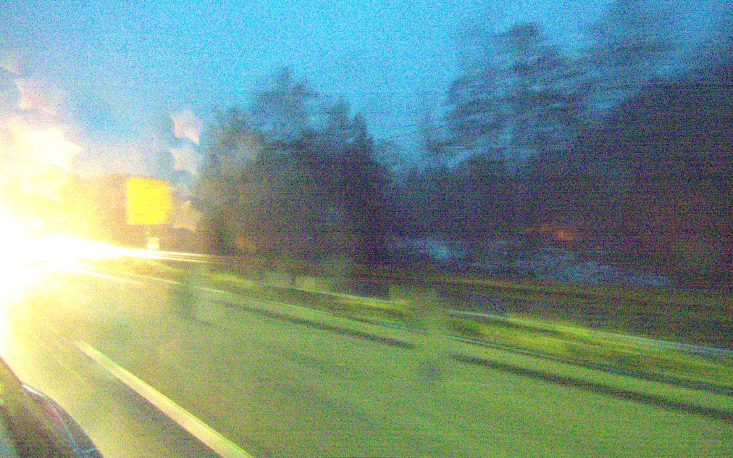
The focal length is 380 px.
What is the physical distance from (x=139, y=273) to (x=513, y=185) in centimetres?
2985

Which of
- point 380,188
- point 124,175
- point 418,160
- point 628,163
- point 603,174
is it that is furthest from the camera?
point 380,188

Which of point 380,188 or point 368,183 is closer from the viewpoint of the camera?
point 368,183

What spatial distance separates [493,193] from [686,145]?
12240 millimetres

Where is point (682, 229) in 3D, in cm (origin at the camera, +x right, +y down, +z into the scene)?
(1873, 8, 2218)

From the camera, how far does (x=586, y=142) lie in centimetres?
2261

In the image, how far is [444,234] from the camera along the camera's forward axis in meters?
33.8

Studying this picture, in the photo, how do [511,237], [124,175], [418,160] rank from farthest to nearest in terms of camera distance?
1. [418,160]
2. [511,237]
3. [124,175]

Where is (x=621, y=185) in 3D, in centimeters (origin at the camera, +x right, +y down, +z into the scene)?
(1652, -259, 2410)

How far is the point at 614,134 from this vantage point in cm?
2254

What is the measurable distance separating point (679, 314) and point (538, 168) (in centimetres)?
3482

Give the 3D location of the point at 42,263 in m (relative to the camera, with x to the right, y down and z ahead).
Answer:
(-13.34, 1.45, 15.94)

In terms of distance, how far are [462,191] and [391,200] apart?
128 ft

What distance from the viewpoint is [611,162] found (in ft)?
79.9

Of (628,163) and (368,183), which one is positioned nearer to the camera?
(628,163)

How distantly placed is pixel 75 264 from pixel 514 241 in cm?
3158

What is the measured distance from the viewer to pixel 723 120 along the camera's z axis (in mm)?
20539

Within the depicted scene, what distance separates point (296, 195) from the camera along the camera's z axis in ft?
118

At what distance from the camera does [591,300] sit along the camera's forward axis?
476 cm

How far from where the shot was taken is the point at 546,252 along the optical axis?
2471 centimetres

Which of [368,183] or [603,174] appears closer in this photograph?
[603,174]

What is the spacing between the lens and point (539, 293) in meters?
5.08

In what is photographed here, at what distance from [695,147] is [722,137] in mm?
2670
